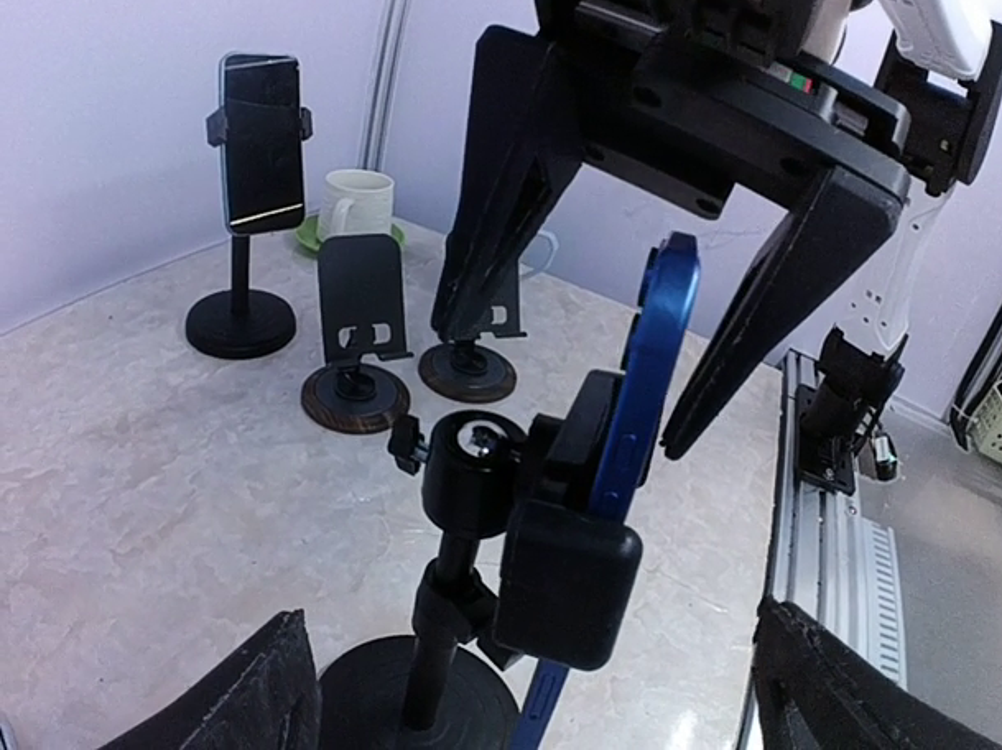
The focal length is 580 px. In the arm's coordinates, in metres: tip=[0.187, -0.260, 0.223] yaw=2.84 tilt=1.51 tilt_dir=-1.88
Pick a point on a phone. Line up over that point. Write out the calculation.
Phone: pixel (260, 145)
Spot straight below the gripper: below the picture
Gap right in the picture: about -0.210 m
Gap up in the picture: about 0.370 m
Picture right, in the arm's axes = (cos(yaw), sin(yaw)) = (cos(2.84), sin(2.84)) = (-0.955, 0.297)
Picture up, in the arm's axes = (-sin(yaw), cos(yaw)) = (-0.297, -0.955)
Move = gap right * picture right + gap up * picture up = -0.210 * (-0.955, 0.297) + 0.370 * (-0.297, -0.955) = (0.091, -0.416) m
Goal = tip + move = (0.187, -0.260) + (0.091, -0.416) = (0.278, -0.676) m
Length of the move = sqrt(0.091^2 + (-0.416)^2) = 0.426 m
Already lined up (within 0.02 m)? 0.426 >= 0.02, so no
